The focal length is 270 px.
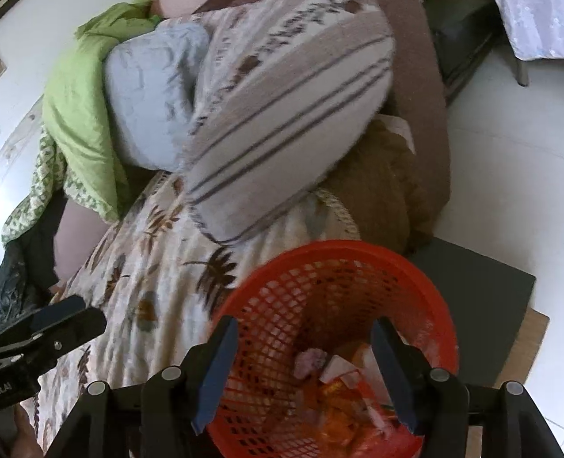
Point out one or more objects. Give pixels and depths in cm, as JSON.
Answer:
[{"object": "red basket", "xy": [264, 292], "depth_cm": 25.9}]

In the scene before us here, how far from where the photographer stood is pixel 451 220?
64.6 cm

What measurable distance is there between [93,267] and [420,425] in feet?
2.57

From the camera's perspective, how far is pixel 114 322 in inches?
14.06

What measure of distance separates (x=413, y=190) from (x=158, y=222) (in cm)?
44.4

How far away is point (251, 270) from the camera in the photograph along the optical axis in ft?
0.95

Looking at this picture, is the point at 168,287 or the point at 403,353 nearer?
the point at 403,353

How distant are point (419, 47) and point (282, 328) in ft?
1.61

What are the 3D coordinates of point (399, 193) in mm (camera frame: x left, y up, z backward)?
(-156, 50, -336)

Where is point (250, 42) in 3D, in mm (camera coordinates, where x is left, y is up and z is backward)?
(37, 197, -236)

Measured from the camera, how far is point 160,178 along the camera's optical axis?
70.4cm

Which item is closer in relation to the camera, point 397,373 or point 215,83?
point 397,373

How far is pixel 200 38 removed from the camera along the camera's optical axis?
0.42 metres

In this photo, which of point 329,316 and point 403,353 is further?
point 329,316

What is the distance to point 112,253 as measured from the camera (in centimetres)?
52.3

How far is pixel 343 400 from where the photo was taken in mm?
211

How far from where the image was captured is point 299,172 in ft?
0.85

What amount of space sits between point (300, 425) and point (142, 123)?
66.6 centimetres
